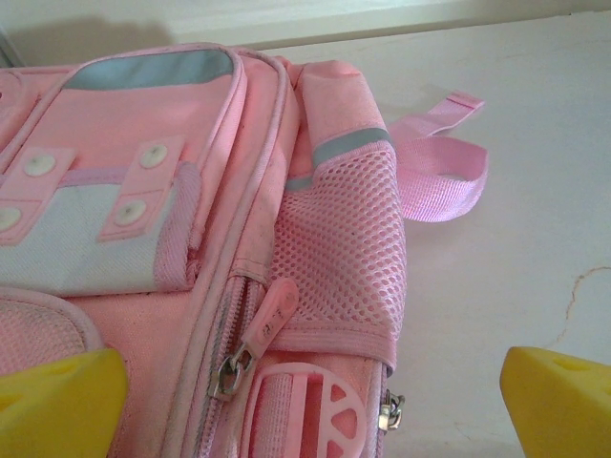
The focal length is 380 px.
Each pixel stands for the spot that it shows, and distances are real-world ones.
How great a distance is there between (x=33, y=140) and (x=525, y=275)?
261 mm

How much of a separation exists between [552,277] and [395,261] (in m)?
0.100

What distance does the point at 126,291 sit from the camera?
137 millimetres

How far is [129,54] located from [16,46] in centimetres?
26.0

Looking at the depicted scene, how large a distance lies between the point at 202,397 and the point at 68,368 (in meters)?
0.040

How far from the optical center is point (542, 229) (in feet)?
0.644

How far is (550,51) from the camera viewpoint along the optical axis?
32.2cm

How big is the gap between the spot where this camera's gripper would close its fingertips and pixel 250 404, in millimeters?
31

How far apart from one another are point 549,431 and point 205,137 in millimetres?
164

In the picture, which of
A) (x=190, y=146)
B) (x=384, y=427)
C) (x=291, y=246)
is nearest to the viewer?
(x=384, y=427)

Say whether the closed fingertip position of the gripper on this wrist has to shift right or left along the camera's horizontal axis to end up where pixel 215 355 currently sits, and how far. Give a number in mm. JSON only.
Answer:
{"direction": "left", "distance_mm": 29}

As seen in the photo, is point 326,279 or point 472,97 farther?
point 472,97

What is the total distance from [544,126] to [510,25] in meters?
0.175

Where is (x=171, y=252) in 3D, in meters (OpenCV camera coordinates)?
(-0.049, 0.009, 0.137)

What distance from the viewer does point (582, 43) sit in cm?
32.6

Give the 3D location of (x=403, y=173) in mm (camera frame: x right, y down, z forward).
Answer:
(48, -27, 184)

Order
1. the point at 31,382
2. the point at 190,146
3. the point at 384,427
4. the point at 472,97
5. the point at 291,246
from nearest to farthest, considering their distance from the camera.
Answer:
the point at 31,382 → the point at 384,427 → the point at 291,246 → the point at 190,146 → the point at 472,97

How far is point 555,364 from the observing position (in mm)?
79

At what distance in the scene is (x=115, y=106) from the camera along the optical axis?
20.9 centimetres

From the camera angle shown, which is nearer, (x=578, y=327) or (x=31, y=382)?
(x=31, y=382)

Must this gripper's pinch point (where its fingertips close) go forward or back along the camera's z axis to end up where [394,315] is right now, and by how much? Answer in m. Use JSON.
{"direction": "forward", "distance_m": 0.027}

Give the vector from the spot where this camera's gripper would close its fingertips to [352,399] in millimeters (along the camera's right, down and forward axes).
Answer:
(11, 13, 11)

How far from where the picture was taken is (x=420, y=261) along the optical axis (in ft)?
0.623

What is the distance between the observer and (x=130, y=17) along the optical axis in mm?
380

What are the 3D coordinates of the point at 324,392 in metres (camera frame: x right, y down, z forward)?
(0.005, 0.046, 0.106)

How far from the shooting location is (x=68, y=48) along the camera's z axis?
39.6cm

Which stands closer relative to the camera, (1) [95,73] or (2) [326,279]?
(2) [326,279]
